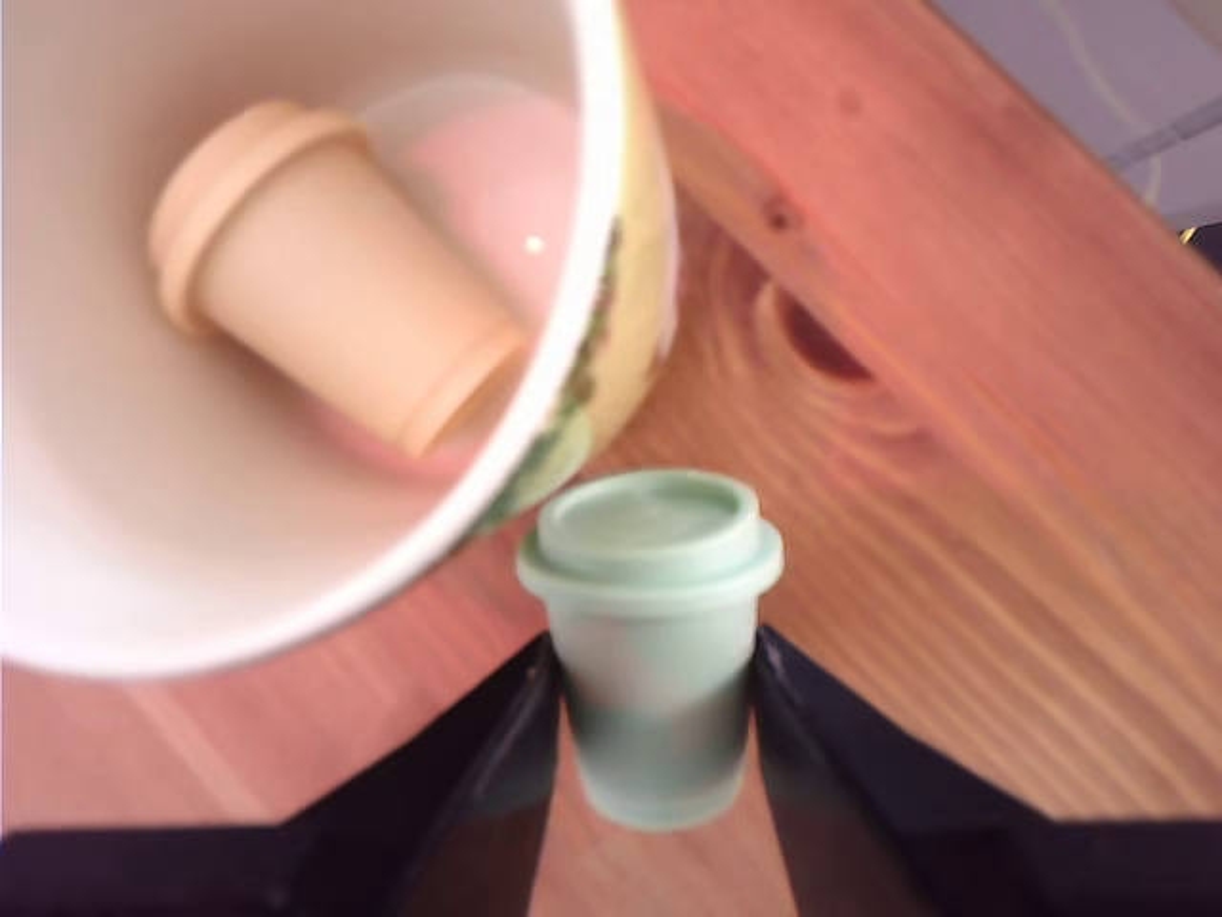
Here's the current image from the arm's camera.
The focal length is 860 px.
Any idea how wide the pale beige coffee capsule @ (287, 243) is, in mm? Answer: Probably around 29 millimeters.
